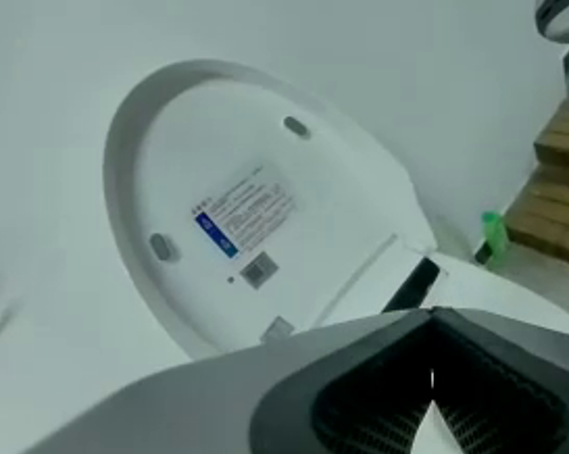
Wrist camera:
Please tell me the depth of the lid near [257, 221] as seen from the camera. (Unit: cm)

Roughly 53.3cm.

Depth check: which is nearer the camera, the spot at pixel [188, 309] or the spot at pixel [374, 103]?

The spot at pixel [188, 309].

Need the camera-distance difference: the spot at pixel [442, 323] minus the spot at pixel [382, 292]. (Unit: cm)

Roughly -49.0cm.

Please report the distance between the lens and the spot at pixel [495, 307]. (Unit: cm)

Roughly 45.6cm.

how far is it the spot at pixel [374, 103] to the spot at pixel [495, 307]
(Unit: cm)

Roughly 48.1cm.

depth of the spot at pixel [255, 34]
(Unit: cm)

Roughly 51.4cm.

